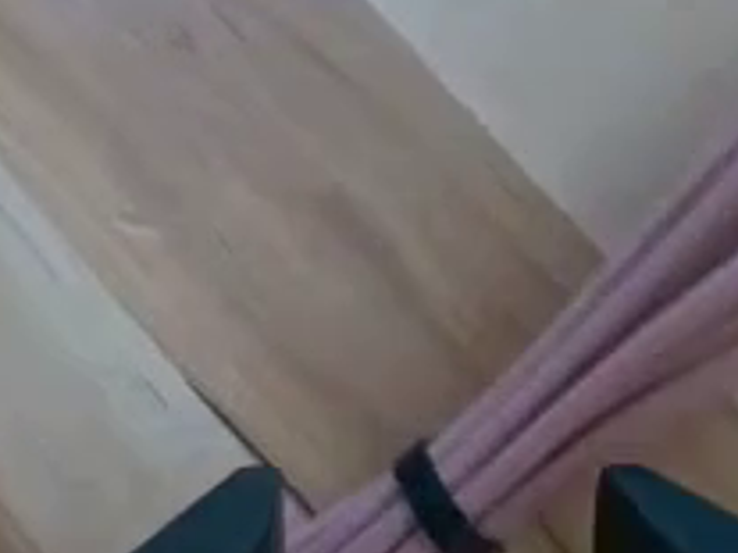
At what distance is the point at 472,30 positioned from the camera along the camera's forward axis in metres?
0.13

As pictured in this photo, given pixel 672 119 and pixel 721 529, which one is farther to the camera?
pixel 672 119

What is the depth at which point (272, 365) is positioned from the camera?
0.13 metres

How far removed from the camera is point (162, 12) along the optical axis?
5.34 inches

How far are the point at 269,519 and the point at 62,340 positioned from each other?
0.06m

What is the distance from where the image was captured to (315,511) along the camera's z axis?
0.13 metres

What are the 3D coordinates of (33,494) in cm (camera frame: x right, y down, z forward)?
(-4.0, 2.6, 13.8)

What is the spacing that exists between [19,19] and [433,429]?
0.228ft

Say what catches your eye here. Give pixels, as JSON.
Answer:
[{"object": "small dark tie", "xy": [429, 515]}]

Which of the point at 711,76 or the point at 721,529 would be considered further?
the point at 711,76

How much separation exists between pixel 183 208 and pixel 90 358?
21mm

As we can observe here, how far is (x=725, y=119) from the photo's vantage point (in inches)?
4.87

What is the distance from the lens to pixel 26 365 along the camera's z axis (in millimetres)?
138

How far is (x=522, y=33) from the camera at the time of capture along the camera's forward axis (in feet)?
0.42

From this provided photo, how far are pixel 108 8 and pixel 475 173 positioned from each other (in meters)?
0.05

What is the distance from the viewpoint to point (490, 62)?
0.421 feet

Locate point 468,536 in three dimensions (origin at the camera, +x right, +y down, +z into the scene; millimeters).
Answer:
(10, 27, 120)
